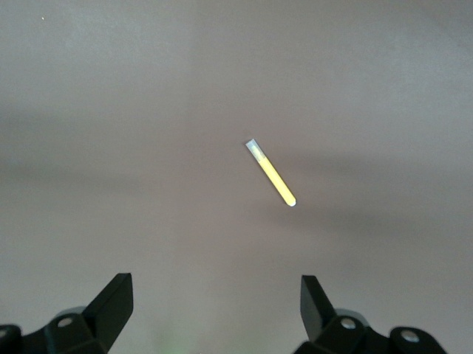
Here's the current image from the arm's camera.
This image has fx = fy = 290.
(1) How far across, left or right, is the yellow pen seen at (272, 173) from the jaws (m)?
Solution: Right 0.070 meters
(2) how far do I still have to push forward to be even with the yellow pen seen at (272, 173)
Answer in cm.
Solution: 31.6 centimeters
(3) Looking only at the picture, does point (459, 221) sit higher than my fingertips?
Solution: Yes
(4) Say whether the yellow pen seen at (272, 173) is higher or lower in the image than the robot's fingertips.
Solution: Higher
